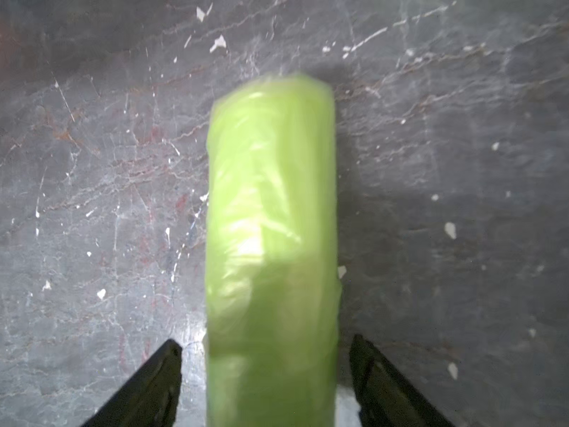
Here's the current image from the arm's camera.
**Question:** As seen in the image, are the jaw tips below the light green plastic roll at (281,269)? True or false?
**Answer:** true

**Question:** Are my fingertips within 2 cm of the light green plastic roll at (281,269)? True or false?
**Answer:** false

